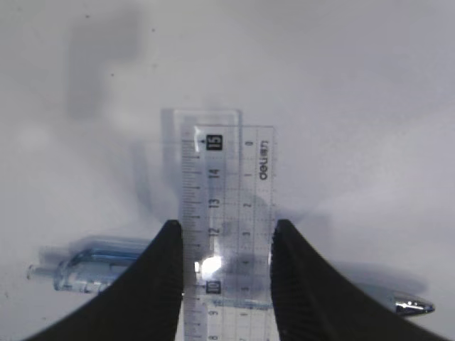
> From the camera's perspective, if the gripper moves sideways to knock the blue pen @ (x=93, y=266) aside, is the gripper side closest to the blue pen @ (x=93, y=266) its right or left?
left
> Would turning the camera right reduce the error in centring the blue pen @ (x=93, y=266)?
no
